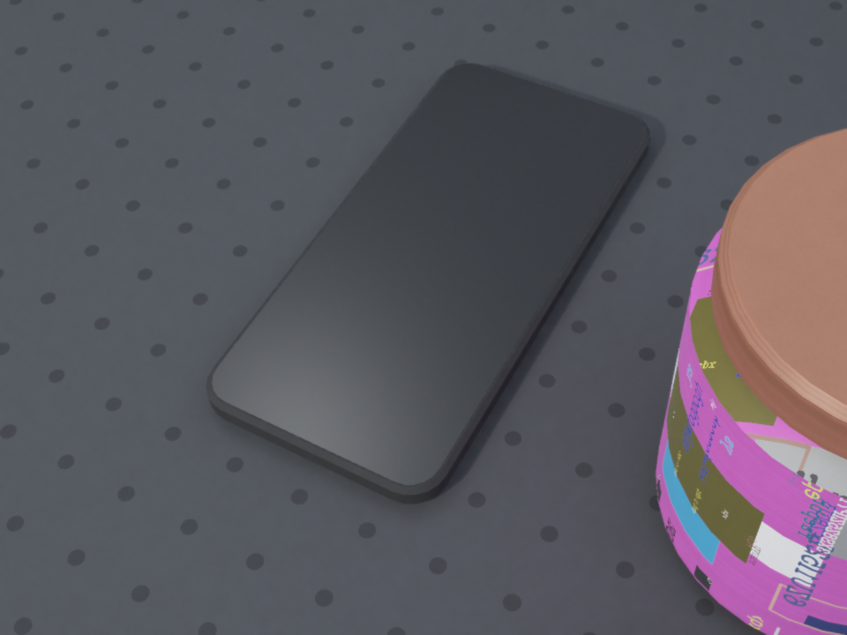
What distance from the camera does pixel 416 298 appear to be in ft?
1.125

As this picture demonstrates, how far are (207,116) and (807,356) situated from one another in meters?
0.248

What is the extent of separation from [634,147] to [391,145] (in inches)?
3.05

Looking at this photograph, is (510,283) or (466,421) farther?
(510,283)

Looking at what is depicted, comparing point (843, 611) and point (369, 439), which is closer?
point (843, 611)

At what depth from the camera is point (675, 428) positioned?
0.272 meters

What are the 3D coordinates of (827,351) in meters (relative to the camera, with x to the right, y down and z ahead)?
(0.075, 0.006, 0.219)

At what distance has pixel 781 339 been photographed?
0.221 m

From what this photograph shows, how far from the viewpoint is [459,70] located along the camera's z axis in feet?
1.312

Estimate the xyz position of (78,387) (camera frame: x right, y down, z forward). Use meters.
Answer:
(-0.099, 0.020, 0.341)

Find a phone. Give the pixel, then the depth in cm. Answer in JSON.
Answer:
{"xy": [430, 281], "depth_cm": 34.6}

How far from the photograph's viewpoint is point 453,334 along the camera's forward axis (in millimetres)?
335

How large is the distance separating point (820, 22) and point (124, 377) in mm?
266

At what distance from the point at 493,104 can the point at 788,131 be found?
3.79 inches

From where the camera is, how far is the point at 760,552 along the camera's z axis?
25.5 centimetres

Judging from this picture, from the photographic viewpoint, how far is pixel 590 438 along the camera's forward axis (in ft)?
1.054

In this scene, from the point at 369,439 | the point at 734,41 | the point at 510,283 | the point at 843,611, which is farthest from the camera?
the point at 734,41

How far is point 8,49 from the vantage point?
432mm
